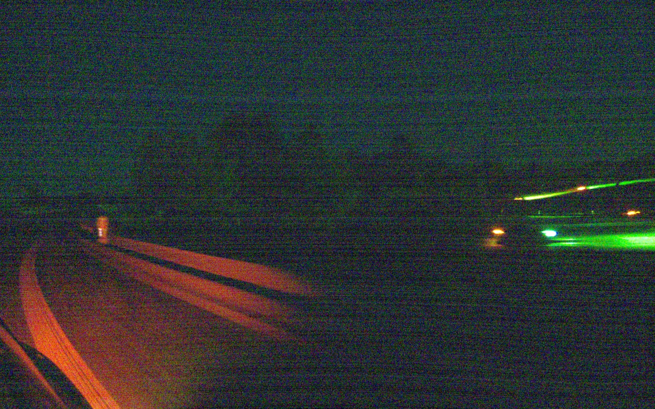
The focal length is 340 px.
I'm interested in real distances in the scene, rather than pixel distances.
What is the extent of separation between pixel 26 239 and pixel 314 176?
17.1 m

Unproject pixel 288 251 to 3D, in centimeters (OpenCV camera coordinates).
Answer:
(-216, 293, 2131)

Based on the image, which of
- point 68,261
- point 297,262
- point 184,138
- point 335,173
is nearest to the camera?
point 68,261

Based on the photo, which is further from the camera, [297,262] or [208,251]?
[297,262]

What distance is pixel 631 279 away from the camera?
47.3 ft

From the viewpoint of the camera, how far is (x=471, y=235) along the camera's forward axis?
45.3 feet

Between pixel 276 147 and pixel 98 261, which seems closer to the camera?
pixel 98 261

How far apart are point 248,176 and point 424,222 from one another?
64.4ft

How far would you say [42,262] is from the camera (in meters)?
8.89

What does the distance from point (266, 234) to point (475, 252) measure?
1270 cm

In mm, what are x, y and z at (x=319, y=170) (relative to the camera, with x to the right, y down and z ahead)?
(-262, -2519, 26871)

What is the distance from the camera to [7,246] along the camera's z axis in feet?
43.7

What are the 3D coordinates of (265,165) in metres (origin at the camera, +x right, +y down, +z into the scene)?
(-4.67, -3.03, 28.00)

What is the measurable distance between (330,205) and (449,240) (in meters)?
15.0

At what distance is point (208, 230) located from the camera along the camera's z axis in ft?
64.9

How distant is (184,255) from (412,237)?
37.2ft

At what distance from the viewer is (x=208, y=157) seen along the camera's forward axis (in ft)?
59.9

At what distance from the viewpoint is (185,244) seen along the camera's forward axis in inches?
703

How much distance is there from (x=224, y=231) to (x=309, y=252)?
1955 cm

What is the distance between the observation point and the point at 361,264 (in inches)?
892

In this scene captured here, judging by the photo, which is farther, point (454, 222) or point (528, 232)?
point (528, 232)

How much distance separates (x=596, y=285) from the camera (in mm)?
13808

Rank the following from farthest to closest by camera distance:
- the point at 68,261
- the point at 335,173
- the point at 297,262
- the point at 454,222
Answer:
1. the point at 335,173
2. the point at 297,262
3. the point at 454,222
4. the point at 68,261
